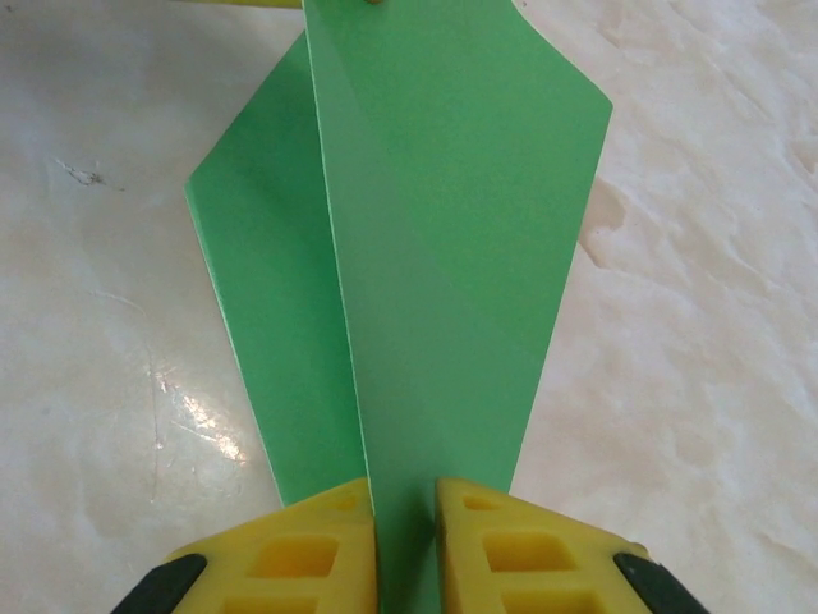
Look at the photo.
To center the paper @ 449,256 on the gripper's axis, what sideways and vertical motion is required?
1.0 cm to the right; 2.9 cm up.
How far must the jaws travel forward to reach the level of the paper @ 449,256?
Approximately 5.4 cm.
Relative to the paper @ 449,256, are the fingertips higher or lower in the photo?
Lower.
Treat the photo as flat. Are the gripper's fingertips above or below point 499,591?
Above.
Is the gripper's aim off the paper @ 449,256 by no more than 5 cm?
yes
